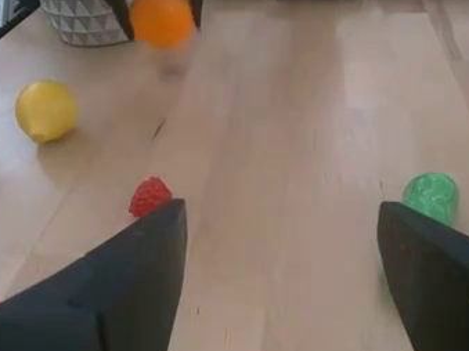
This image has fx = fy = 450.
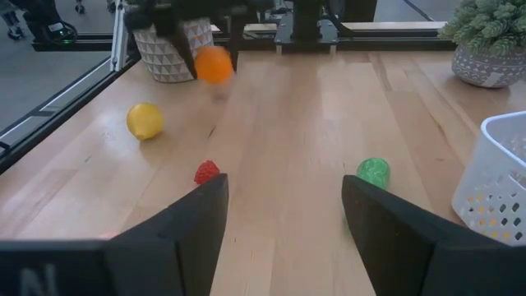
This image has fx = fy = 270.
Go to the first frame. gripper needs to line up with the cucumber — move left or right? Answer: Right.
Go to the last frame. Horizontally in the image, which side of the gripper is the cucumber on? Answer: Right.
